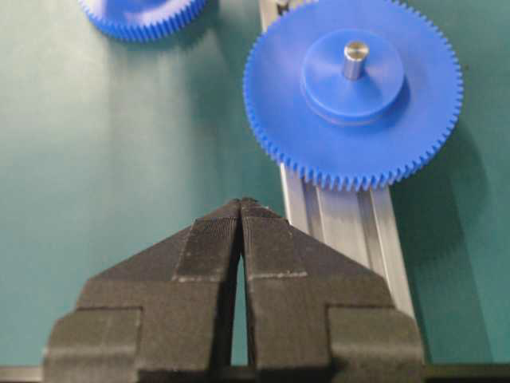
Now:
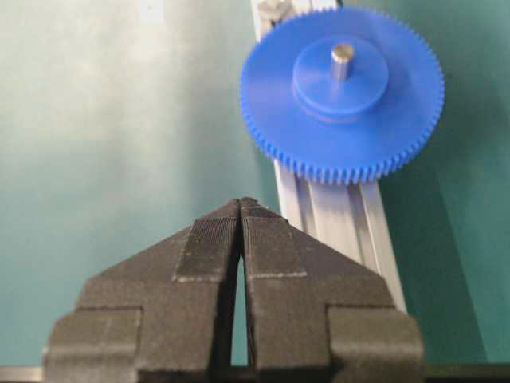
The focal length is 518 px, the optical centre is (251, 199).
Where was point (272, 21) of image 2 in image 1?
[279, 6]
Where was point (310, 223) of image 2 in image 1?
[317, 230]
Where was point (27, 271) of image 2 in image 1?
[20, 273]
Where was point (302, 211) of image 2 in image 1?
[309, 217]
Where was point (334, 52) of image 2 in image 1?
[346, 50]
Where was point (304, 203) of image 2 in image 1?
[311, 209]
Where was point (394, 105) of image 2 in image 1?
[408, 107]
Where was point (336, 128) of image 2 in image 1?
[347, 131]
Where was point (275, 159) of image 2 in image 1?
[281, 164]
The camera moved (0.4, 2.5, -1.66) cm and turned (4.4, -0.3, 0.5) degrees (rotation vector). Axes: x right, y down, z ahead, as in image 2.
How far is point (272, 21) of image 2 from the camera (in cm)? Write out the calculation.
Match in image 1: (279, 6)
Lens distortion: small
With the camera's turn undone = (279, 6) rotated by (-4.4, 0.3, -0.5) degrees = (280, 50)
Disparity in y = 50 - 21 = 29 px
Pixels from centre = 50 - 199 = -149 px
Depth = (focal length · move down - pixels from centre · move ahead) / disparity = (518 · 2.5 - (-149) · (-1.66)) / 29 = (1295 - 247.34) / 29 = 1047.66 / 29 = 36.1 cm
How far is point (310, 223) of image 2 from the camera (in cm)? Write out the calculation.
Match in image 1: (317, 230)
Lens distortion: small
With the camera's turn undone = (317, 230) rotated by (-4.4, 0.3, -0.5) degrees = (321, 270)
Disparity in y = 270 - 223 = 47 px
Pixels from centre = 270 - 199 = 71 px
Depth = (focal length · move down - pixels from centre · move ahead) / disparity = (518 · 2.5 - 71 · (-1.66)) / 47 = (1295 - (-117.86)) / 47 = 1412.86 / 47 = 30.1 cm
